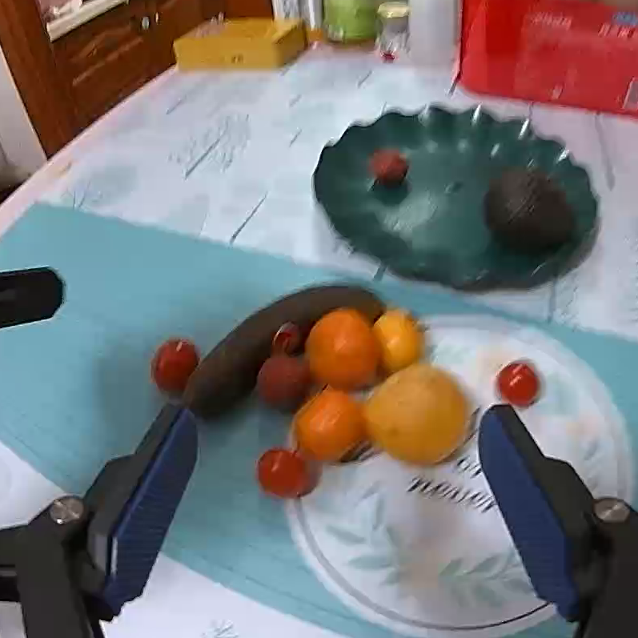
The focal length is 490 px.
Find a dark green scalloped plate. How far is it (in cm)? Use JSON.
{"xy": [447, 251], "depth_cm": 36.3}
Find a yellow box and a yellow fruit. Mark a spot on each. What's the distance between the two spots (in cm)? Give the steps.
Yellow box: at (239, 43), depth ~ 62.9 cm
Yellow fruit: at (415, 414), depth ~ 23.0 cm
Gap across the image ~ 44.0 cm
Depth gap = 62.9 - 23.0 = 39.9 cm
Total distance = sqrt(gap across the image**2 + depth gap**2) = sqrt(44.0**2 + 39.9**2) = 59.4 cm
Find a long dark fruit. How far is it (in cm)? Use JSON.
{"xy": [254, 351], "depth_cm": 28.6}
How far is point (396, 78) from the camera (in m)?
0.596
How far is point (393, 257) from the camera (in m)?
0.346
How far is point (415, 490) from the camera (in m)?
0.247
